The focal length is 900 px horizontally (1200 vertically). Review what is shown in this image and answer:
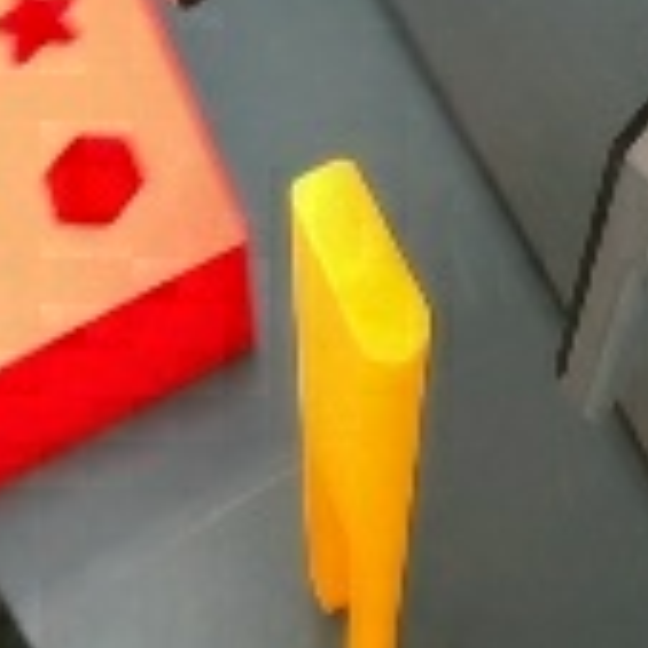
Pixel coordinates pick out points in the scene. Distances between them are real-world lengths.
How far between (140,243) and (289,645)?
0.370 feet

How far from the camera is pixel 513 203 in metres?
0.365

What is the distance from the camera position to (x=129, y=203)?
0.314m

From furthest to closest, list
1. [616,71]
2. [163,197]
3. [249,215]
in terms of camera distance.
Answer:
1. [249,215]
2. [616,71]
3. [163,197]

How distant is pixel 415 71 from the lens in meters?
0.411

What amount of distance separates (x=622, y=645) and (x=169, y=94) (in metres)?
0.217

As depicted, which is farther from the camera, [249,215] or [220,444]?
[249,215]

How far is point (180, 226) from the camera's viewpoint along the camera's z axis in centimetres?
30.9

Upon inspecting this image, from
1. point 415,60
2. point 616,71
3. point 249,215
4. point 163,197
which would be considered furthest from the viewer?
point 415,60

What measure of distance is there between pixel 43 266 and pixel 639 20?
226mm

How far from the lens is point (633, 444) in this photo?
327 mm

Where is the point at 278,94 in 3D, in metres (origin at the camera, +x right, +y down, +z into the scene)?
(-0.021, -0.078, 0.405)

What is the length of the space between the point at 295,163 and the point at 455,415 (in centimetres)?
11.3

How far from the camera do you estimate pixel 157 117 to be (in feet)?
1.085

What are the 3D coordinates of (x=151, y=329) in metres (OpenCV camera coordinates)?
(-0.059, 0.001, 0.311)

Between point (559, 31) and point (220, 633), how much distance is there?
0.712ft

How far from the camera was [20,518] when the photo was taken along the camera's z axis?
317 millimetres

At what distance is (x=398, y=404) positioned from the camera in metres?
0.176

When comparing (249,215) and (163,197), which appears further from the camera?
(249,215)

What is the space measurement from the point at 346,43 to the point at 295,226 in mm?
248

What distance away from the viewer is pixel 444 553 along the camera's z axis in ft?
1.018

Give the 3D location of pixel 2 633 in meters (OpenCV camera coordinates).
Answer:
(-0.083, 0.060, 0.235)

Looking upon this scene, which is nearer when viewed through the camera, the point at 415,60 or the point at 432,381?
the point at 432,381
